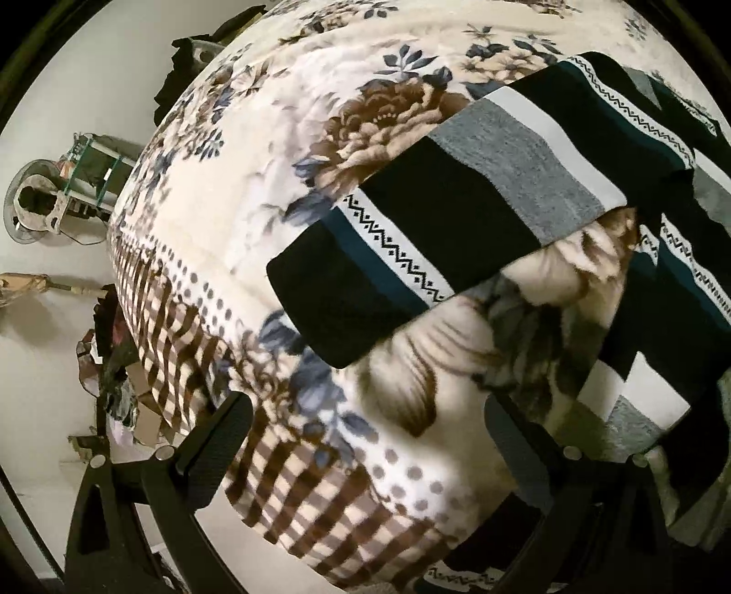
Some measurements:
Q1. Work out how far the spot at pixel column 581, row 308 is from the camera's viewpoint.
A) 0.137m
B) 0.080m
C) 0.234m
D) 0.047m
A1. A)

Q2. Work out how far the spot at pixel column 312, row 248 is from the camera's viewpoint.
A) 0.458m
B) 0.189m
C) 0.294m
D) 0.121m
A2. B)

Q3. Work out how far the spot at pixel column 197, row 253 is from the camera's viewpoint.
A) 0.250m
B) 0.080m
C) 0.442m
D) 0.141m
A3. A)

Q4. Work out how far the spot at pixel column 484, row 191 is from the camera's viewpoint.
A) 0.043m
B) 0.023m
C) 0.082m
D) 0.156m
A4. D)

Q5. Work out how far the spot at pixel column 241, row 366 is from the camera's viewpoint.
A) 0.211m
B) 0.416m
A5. A)

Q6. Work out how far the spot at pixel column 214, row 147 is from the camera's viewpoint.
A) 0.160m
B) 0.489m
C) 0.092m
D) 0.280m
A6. D)

